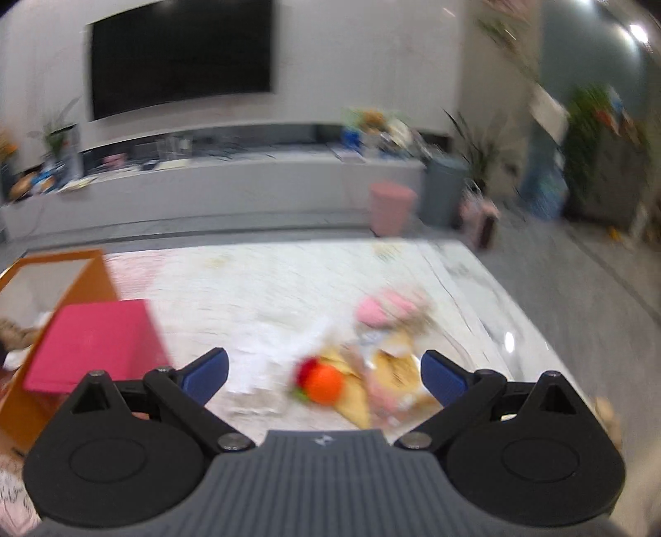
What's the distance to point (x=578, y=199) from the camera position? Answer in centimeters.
Point (x=578, y=199) sits about 183.5 centimeters away.
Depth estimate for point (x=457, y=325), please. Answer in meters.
0.425 meters, roughly.
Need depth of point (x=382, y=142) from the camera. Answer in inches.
Depth: 64.9 inches.
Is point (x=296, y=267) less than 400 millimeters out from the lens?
no
